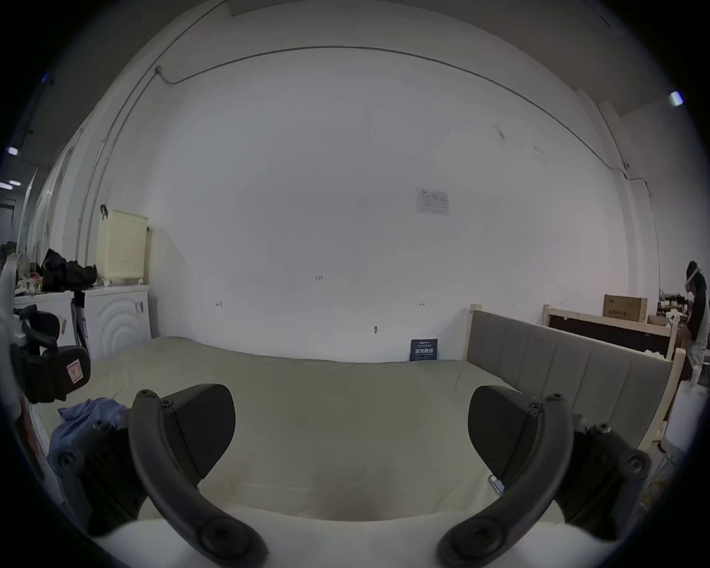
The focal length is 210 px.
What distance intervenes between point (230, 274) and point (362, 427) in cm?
109.3

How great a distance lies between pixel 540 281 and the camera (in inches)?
49.95

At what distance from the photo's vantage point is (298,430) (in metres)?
0.52

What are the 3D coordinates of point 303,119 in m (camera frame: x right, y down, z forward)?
(-0.355, -1.120, 1.120)

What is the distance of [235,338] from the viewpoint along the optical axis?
114.1 centimetres

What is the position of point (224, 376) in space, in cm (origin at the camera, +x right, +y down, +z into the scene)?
(-58.2, 40.9, 76.5)

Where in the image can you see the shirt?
(85, 416)

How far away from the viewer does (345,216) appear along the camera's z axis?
3.833 feet

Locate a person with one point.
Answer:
[696, 307]

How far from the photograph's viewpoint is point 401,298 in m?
1.20

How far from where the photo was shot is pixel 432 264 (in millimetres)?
1208

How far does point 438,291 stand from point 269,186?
1213 millimetres

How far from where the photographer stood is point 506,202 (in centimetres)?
123.8

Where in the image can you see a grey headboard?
(557, 357)

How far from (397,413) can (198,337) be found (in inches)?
50.82

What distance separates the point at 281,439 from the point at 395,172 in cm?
141.8

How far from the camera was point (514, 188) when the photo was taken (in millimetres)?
1243
